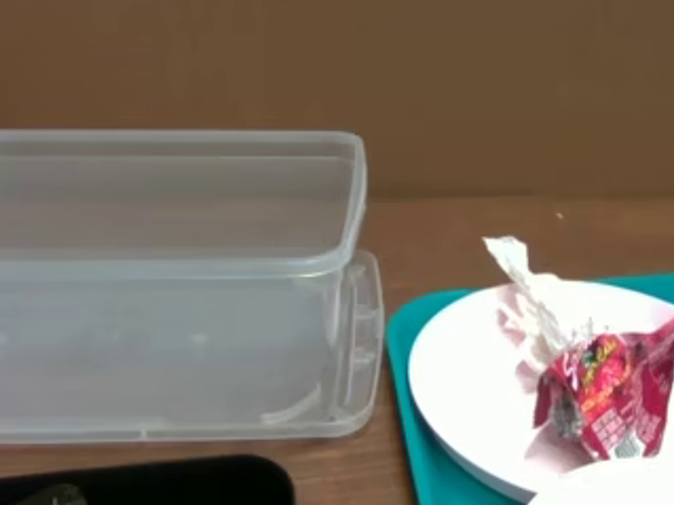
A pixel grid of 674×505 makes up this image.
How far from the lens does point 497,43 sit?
1.792 feet

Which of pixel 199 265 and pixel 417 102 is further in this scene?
pixel 417 102

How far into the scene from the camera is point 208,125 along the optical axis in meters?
0.595

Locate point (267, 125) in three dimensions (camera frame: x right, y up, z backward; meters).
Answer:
(-0.056, 0.106, -0.592)

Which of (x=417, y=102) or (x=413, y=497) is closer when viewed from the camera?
(x=413, y=497)

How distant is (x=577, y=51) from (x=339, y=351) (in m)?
0.362

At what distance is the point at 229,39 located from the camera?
559 mm

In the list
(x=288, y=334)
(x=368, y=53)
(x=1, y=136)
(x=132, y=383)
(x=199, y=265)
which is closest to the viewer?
(x=199, y=265)

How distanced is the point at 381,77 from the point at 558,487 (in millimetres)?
397

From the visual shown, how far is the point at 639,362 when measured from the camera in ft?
1.084

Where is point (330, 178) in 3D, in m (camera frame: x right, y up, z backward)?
(-0.003, 0.048, -0.451)

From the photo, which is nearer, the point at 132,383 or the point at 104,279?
the point at 104,279

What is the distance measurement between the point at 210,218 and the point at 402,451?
220 mm

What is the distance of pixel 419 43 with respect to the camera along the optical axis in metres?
0.551

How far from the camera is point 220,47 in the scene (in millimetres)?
562

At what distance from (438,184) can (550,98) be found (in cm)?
12.1

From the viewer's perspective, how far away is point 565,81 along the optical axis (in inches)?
21.96

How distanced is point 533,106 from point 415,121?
101 mm

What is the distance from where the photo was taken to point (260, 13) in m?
0.548

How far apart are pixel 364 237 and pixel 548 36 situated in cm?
21.9

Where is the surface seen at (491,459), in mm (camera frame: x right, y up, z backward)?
(73, -98, -316)

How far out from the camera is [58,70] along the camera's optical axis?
1.900 feet

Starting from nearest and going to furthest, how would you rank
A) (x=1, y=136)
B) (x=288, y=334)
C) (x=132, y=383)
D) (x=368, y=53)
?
(x=288, y=334)
(x=132, y=383)
(x=1, y=136)
(x=368, y=53)
